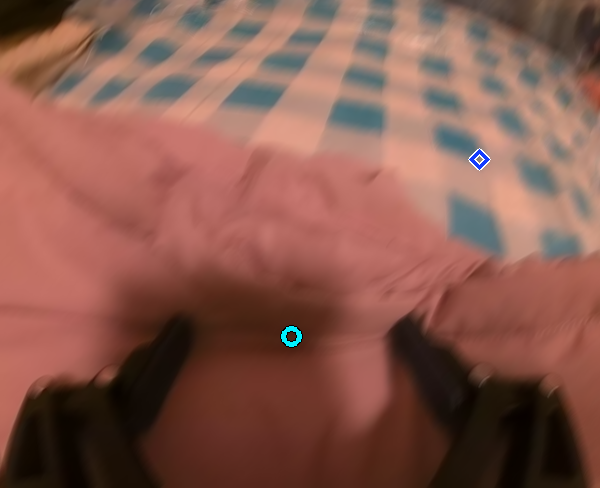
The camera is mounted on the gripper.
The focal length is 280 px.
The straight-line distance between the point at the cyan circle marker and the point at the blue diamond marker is 0.235 m.
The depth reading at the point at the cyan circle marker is 0.115 m.
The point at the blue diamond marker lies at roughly 0.215 m from the camera.
